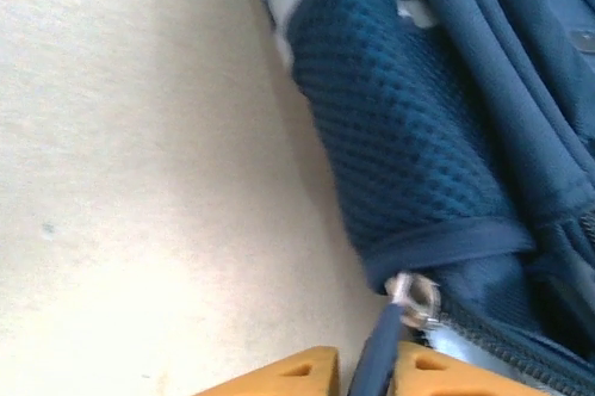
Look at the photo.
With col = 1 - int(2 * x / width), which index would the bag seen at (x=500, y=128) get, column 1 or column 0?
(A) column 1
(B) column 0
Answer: (B)
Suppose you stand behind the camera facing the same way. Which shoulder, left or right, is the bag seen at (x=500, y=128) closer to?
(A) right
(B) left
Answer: (A)
